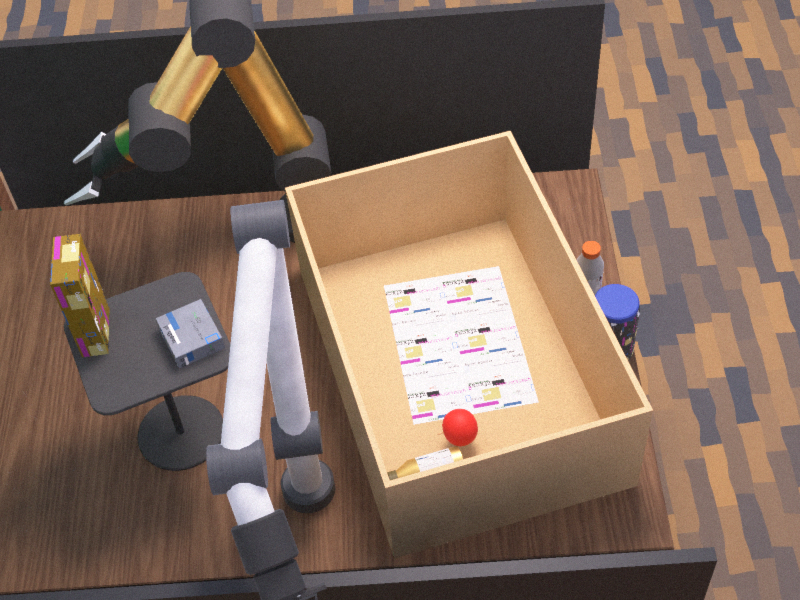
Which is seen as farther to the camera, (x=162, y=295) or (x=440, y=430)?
(x=440, y=430)

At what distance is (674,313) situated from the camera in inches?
124.16

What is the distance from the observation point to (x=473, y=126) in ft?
8.00

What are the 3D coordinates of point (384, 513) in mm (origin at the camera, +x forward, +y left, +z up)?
(1847, 23, -318)

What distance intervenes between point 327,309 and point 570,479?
17.77 inches

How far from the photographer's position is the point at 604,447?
1.82 metres

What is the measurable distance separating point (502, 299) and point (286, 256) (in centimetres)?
40.7

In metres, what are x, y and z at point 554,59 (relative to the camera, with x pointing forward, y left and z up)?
(2.312, -0.288, 0.449)

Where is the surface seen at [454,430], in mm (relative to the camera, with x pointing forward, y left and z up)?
(1940, -85, -204)

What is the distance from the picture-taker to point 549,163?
2.53 meters

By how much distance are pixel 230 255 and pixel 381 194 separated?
327 millimetres

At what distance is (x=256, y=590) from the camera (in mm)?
1656

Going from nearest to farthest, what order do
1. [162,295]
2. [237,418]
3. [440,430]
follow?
1. [237,418]
2. [162,295]
3. [440,430]

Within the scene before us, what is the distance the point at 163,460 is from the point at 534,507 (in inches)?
23.75

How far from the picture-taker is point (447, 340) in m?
2.13

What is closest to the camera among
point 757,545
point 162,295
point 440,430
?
point 162,295

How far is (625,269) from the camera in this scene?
3.25 metres

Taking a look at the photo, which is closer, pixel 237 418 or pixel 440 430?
pixel 237 418

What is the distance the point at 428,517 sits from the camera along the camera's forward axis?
182.4 cm

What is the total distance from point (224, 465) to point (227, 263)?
2.516ft

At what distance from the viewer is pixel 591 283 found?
6.903 ft

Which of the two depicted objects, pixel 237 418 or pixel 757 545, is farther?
pixel 757 545

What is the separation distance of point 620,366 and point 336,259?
0.62m
